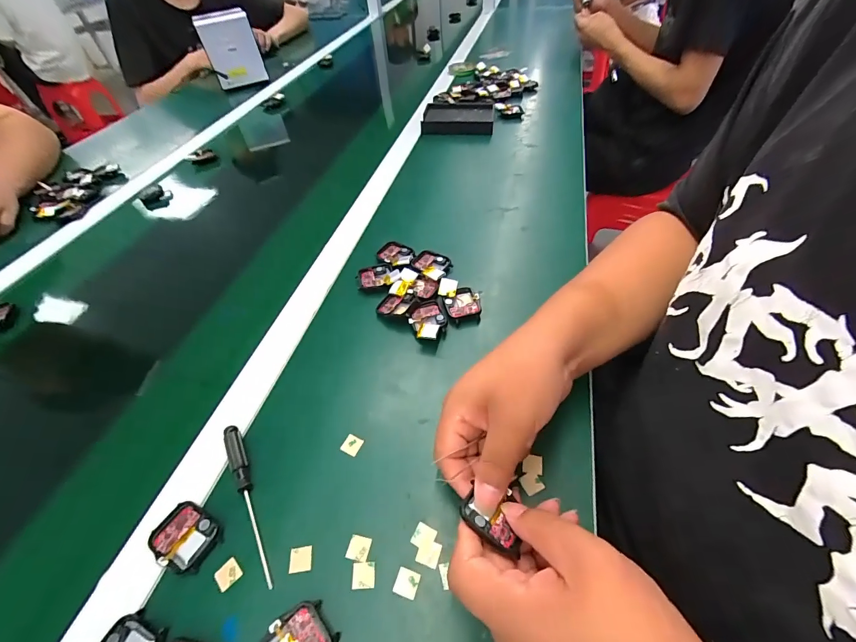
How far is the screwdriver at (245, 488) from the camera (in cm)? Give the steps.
Opposite edges: (229, 426), (270, 590)
Physical size across the line of sight ≈ 13.3 cm
Apparent size = √((270 - 229)² + (590 - 426)²) = 169 px
Focal length ≈ 380 px
Depth = focal length · physical size / apparent size = 380 · 13.3 / 169 = 29.9 cm
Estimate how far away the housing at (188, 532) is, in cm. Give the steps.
Opposite edges: (206, 510), (161, 566)
Physical size across the line of sight ≈ 5.3 cm
Apparent size = √((206 - 161)² + (566 - 510)²) = 72 px
Depth = focal length · physical size / apparent size = 380 · 5.3 / 72 = 28.0 cm
